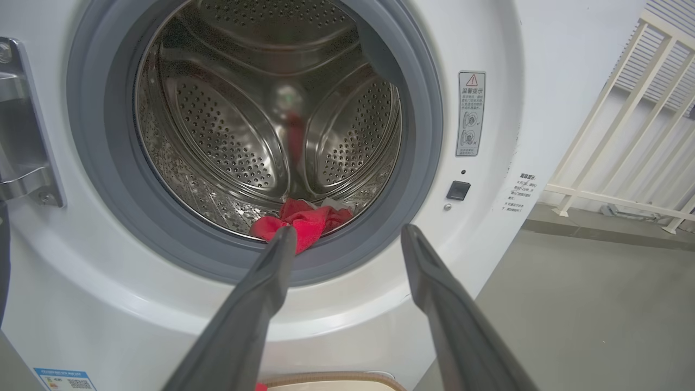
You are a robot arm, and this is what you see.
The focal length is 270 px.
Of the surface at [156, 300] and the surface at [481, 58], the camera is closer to the surface at [481, 58].
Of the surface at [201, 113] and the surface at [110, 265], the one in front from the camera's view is the surface at [110, 265].
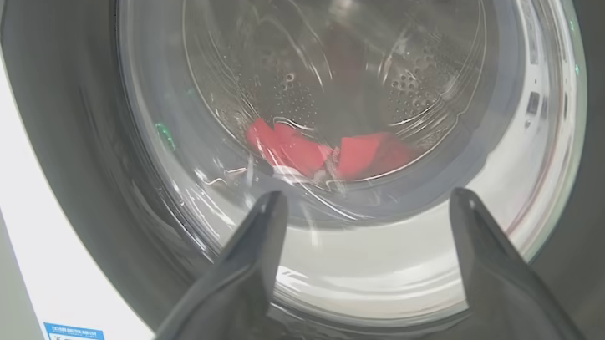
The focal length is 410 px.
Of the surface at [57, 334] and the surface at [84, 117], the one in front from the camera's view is the surface at [84, 117].
